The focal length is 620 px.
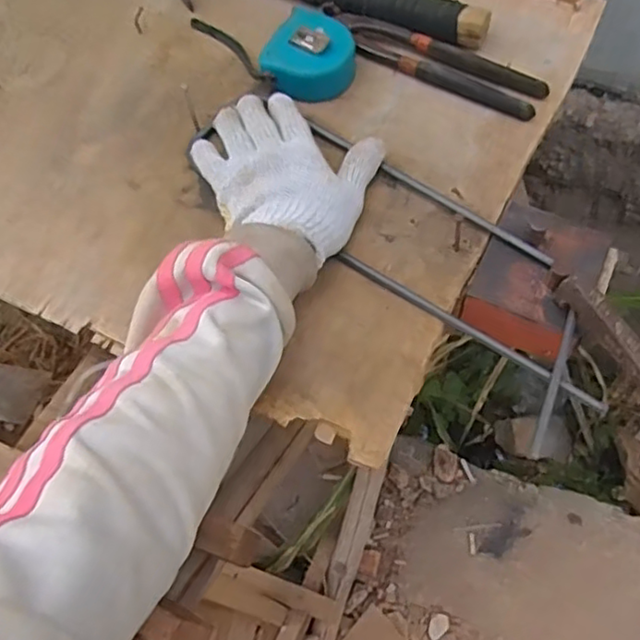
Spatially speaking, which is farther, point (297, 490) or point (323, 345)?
point (297, 490)

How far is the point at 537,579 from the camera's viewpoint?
1265 mm

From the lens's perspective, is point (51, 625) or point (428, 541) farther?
point (428, 541)

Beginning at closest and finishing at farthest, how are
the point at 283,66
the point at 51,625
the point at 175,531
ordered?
1. the point at 51,625
2. the point at 175,531
3. the point at 283,66

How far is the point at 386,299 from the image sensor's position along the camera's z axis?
480 millimetres

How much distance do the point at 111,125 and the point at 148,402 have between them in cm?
33.8

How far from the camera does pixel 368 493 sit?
3.994 ft

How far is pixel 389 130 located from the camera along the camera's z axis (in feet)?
1.827

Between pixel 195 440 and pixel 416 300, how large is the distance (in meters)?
0.213

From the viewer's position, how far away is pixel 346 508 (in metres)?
1.238

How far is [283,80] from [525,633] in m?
1.168

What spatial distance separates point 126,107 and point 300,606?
0.959 meters

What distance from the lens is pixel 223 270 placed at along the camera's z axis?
1.267ft

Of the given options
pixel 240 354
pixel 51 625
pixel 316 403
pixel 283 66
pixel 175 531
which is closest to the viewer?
pixel 51 625

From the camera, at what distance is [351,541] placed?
4.044ft

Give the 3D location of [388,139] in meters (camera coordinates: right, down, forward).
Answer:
(0.061, -0.158, 0.552)

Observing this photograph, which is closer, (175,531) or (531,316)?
(175,531)

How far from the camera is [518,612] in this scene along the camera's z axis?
1241 mm

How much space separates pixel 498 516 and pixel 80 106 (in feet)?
3.685

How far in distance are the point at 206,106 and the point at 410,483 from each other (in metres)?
1.017

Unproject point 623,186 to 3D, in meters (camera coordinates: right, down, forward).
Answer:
(0.691, -0.304, 1.370)

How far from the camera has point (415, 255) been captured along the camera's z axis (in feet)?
1.624

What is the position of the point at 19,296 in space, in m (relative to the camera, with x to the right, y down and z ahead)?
(-0.228, -0.017, 0.502)
